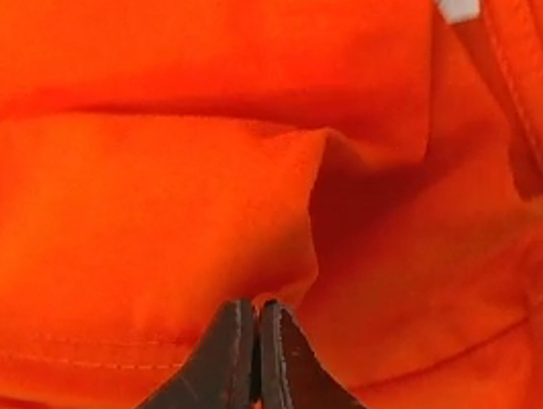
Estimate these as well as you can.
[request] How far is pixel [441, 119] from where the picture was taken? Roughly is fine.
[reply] 7 inches.
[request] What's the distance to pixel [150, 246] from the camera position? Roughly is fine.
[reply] 7 inches.
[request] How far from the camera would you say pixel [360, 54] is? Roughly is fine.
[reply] 7 inches.
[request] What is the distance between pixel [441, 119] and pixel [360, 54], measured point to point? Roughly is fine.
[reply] 1 inch.
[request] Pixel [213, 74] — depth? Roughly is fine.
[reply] 8 inches.
